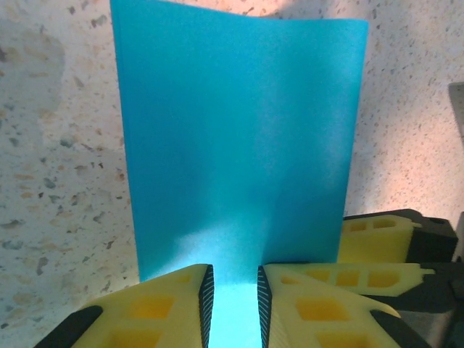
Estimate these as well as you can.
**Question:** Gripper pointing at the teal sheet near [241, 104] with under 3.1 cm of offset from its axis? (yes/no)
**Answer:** no

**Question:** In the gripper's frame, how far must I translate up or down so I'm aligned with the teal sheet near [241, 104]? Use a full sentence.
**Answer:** The gripper's vertical error to the teal sheet near [241, 104], expressed in its own frame, is 0.050 m up.

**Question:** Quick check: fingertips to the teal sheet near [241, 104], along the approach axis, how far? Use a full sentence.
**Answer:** Moving straight along its axis, the tool tip reaches the level of the teal sheet near [241, 104] after 0.030 m.

